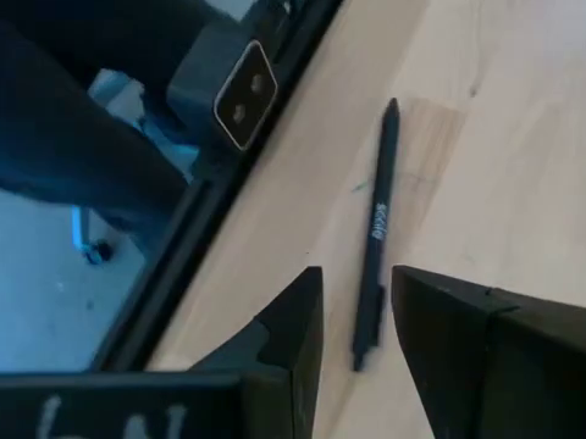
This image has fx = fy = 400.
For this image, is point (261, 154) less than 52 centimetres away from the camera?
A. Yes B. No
A
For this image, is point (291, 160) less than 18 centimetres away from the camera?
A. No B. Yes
A
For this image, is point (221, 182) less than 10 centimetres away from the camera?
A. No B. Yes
A
